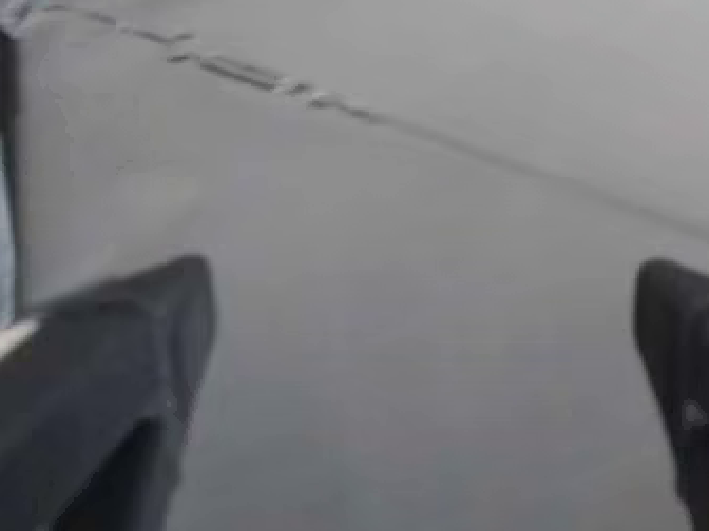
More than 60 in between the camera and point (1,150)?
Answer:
Nope
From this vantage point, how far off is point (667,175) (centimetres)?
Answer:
Roughly 61.7 cm
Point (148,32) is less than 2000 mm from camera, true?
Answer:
Yep
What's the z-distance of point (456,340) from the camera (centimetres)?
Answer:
Roughly 62.2 cm
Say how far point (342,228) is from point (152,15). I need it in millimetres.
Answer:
Roughly 218 mm
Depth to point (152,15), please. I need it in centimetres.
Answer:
Roughly 81.4 cm
